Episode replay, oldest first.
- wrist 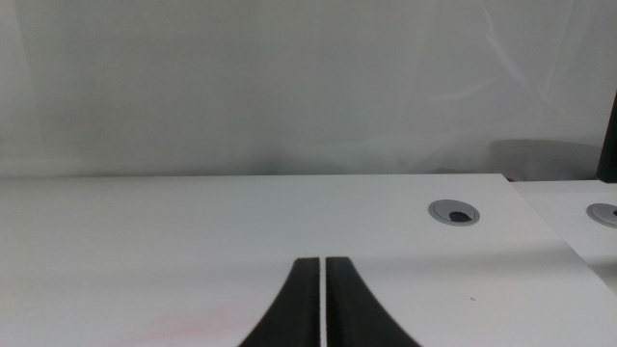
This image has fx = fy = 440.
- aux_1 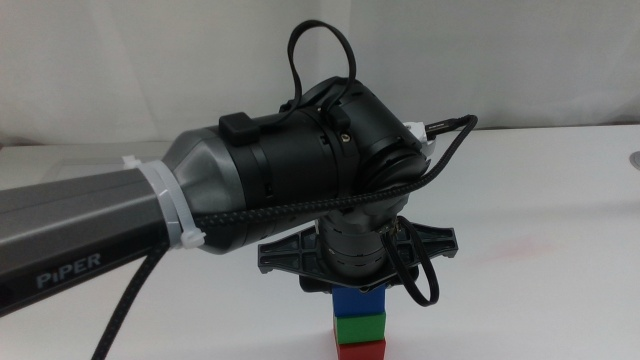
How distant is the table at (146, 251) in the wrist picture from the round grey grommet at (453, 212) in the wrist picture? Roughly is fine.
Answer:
The real-world distance between the round grey grommet at (453, 212) in the wrist picture and the table at (146, 251) in the wrist picture is approximately 344 mm.
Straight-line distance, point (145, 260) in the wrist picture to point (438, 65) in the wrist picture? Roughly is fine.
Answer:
Between point (145, 260) in the wrist picture and point (438, 65) in the wrist picture, the distance is 432 mm.
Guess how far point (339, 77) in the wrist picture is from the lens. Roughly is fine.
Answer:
Point (339, 77) in the wrist picture appears at a camera distance of 567 mm.
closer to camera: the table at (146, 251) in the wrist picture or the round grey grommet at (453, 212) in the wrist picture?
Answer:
Between the table at (146, 251) in the wrist picture and the round grey grommet at (453, 212) in the wrist picture, the one that comes first in depth is the table.
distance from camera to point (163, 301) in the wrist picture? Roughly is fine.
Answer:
Seen from the camera, point (163, 301) in the wrist picture lies at a depth of 375 mm.
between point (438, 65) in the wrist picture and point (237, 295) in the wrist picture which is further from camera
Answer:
Between point (438, 65) in the wrist picture and point (237, 295) in the wrist picture, the object deeper in the scene is point (438, 65) in the wrist picture.
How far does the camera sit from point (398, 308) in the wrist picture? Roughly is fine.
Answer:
The depth at point (398, 308) in the wrist picture is 372 mm.
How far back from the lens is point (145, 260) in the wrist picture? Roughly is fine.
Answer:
As far as I can tell, point (145, 260) in the wrist picture is 426 mm from the camera.
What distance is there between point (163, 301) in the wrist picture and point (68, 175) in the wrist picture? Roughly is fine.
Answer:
distance from point (163, 301) in the wrist picture to point (68, 175) in the wrist picture is roughly 306 mm
